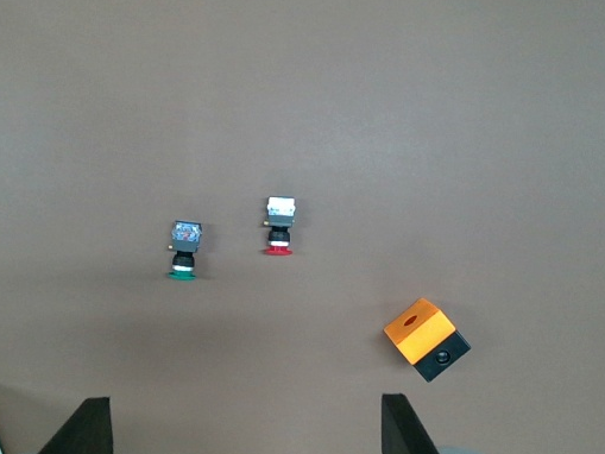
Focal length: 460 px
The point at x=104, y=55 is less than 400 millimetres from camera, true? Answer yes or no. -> No.
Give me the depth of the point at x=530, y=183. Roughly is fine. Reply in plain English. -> 647 millimetres.
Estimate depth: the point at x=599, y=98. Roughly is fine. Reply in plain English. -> Roughly 642 millimetres.
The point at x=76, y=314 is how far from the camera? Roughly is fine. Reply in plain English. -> About 631 millimetres.
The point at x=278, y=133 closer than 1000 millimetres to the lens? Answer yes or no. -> Yes.
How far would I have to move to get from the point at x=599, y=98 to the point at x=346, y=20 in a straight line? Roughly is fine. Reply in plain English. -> About 358 millimetres apart.
